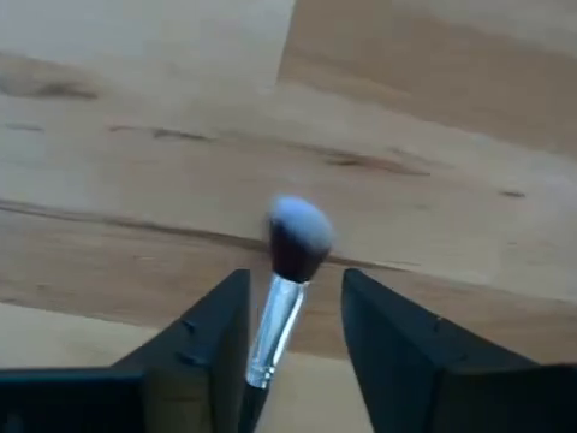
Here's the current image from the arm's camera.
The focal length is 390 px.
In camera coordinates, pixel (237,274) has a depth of ten centimetres.
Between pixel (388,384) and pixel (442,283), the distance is ten centimetres.
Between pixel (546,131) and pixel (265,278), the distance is twelve centimetres.
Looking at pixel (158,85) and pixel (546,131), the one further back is pixel (546,131).
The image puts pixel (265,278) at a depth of fifteen centimetres.
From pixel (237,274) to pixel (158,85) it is seven centimetres.
